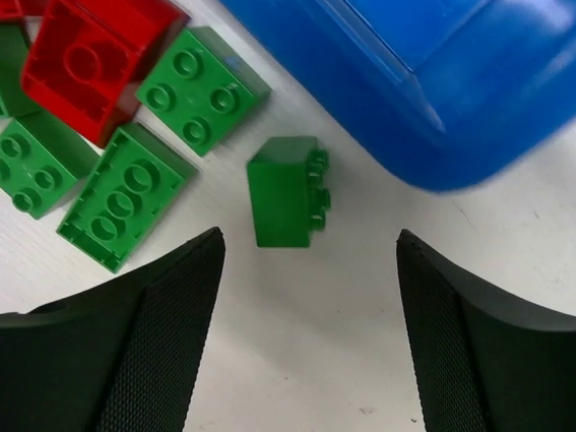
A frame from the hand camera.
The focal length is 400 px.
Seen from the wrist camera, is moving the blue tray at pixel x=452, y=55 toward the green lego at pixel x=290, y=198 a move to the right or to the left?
Left.
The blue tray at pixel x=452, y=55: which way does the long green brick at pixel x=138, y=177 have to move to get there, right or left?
Right.
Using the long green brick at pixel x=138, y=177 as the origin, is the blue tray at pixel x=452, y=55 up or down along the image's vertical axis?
Up.
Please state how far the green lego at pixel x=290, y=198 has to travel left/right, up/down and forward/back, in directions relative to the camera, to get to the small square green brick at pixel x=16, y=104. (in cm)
Left: 10.2 centimeters, up: 3.5 centimeters, forward: 1.4 centimeters.
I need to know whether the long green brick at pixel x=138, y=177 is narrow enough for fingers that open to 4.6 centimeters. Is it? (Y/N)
Y.
